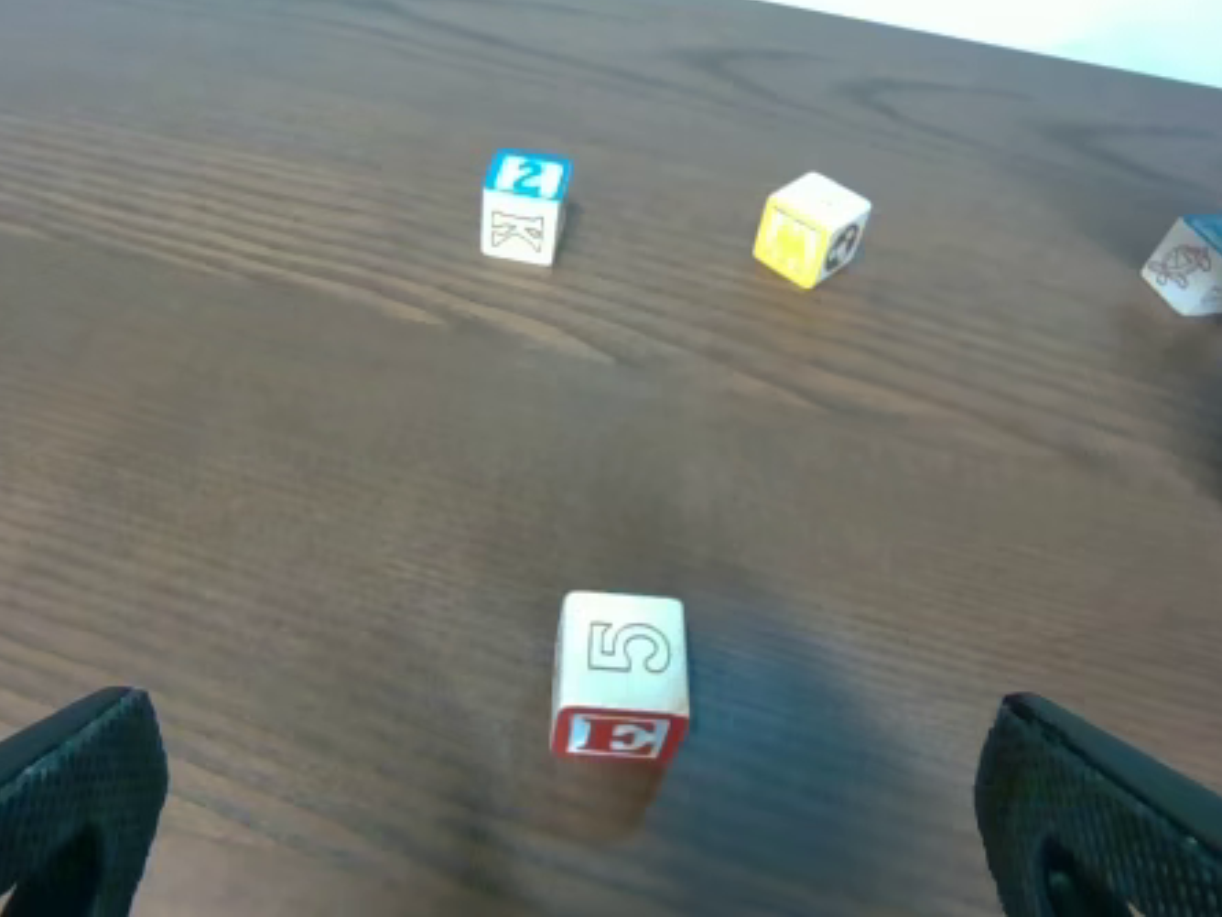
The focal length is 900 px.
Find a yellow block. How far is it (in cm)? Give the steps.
Location: (792, 240)
Endpoints: (761, 227), (820, 262)
Apparent span = √((820 − 761)² + (262 − 227)²) = 69 px
True span ≈ 2.7 cm
Distance from the camera = focal length × true span ÷ apparent span = 900 × 2.7 ÷ 69 = 35.2 cm
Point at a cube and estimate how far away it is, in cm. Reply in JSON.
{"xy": [1212, 259], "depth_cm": 35.3}
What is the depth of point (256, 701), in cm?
22.3
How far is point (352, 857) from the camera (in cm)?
20.1
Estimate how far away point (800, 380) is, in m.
0.321
